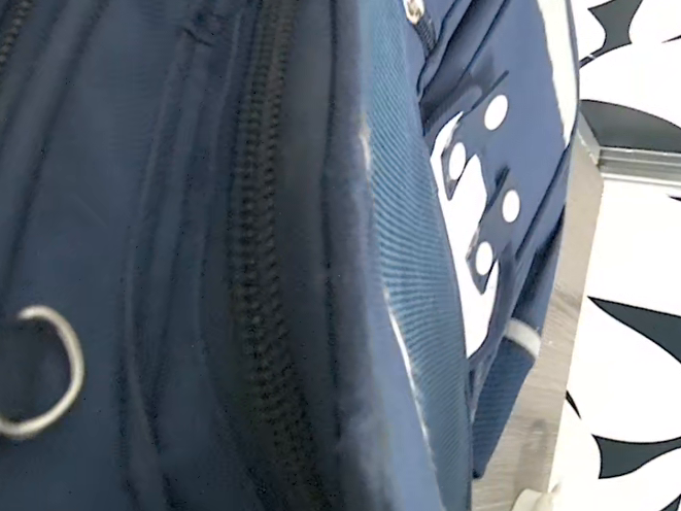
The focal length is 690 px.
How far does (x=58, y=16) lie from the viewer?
0.309 ft

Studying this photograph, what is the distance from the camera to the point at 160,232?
0.318 ft

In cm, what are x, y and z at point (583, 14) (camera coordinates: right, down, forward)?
(20.0, -18.6, 55.0)

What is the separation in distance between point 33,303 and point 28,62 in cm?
3.0

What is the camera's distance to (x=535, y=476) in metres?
0.686

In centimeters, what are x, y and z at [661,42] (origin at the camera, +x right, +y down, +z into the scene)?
(27.0, -16.8, 56.1)

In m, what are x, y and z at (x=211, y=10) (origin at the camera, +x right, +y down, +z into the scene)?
(-0.021, -0.038, 0.110)

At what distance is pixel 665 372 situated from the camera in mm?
756

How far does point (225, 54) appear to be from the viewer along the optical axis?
0.347ft

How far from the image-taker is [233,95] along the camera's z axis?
3.98 inches

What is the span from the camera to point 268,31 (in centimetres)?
10.3

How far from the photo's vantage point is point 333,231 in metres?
0.089

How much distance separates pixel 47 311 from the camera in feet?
0.285
